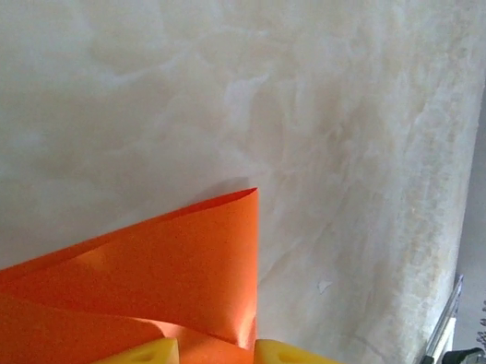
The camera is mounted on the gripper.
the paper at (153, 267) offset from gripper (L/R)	Left by 15 millimetres.
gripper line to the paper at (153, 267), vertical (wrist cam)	Up by 25 millimetres.
